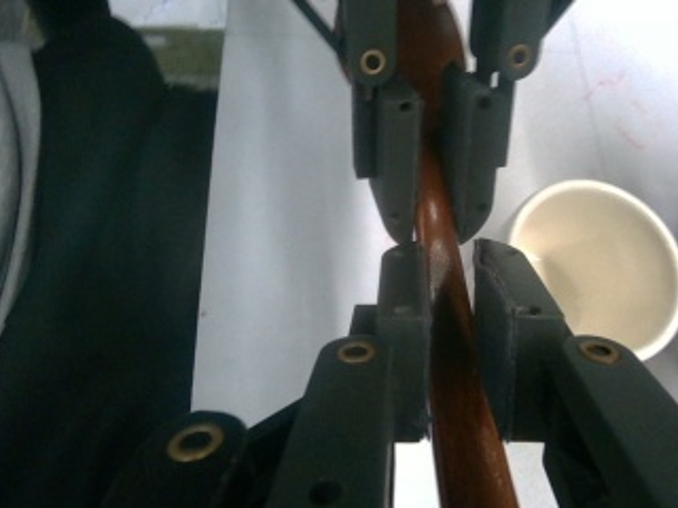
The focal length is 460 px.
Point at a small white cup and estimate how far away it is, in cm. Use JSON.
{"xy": [598, 244], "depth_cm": 18.1}
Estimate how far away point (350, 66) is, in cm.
9.5
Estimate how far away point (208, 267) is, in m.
0.200
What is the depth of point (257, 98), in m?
0.231
